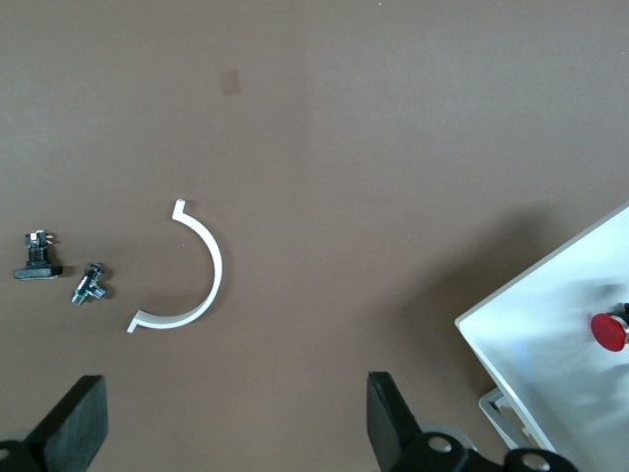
the red button L/R of the fingertips: right
forward gap from the fingertips along the gripper's axis to the red button (meters): 0.27
